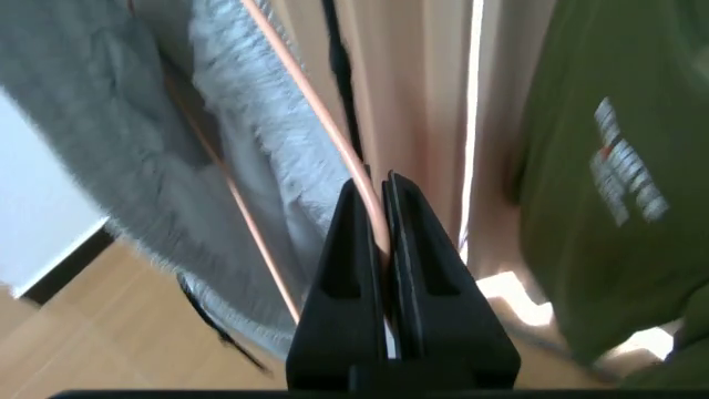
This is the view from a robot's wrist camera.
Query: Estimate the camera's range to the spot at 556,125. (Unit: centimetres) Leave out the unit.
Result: 45.2
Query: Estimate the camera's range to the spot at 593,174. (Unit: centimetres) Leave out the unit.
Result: 39.5
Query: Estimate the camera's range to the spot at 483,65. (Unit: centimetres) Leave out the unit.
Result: 52.1
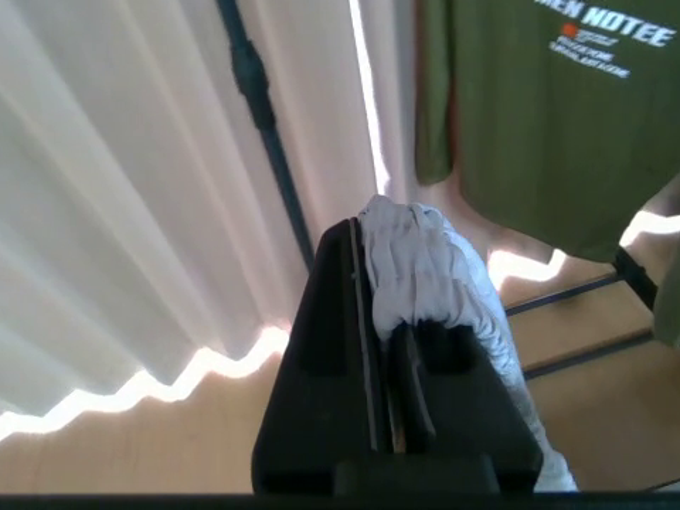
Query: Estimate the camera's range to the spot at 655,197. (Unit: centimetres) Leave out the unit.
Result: 62.0
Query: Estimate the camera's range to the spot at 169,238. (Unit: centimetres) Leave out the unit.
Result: 79.5
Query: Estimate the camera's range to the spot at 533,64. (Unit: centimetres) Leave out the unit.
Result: 60.2
